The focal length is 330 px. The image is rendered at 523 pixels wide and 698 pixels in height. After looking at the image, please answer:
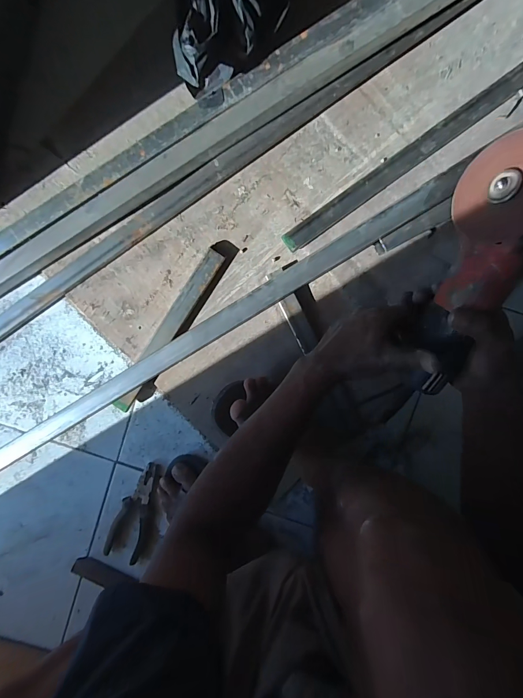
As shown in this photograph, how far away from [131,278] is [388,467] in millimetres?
585

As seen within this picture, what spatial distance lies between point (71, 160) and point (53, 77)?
0.19m

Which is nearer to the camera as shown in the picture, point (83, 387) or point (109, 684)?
point (109, 684)

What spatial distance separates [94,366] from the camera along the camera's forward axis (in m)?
0.63

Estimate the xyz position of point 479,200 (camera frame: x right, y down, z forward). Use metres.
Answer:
(0.213, -0.145, 0.325)

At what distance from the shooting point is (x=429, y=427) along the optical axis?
0.63 meters

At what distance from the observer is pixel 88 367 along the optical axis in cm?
63.5

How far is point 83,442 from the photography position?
652 mm

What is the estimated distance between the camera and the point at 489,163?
0.32 meters

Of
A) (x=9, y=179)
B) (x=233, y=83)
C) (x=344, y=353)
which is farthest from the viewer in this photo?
(x=9, y=179)

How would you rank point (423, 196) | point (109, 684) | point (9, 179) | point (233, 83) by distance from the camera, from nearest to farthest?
1. point (109, 684)
2. point (423, 196)
3. point (233, 83)
4. point (9, 179)

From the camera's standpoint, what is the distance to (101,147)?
59.1cm

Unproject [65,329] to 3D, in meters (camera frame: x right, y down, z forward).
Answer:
(-0.370, -0.038, 0.630)

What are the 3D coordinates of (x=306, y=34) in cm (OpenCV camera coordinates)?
(7.1, -49.7, 52.9)

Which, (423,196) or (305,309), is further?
(305,309)

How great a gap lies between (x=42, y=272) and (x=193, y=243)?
28.8cm

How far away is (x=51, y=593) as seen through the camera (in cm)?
67.2

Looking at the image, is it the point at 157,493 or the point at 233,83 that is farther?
the point at 157,493

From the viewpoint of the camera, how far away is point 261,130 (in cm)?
56.0

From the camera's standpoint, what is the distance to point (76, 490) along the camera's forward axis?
666mm

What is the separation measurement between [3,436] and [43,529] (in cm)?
20.4

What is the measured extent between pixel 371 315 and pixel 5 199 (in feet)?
2.25

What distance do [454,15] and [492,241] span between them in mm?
489
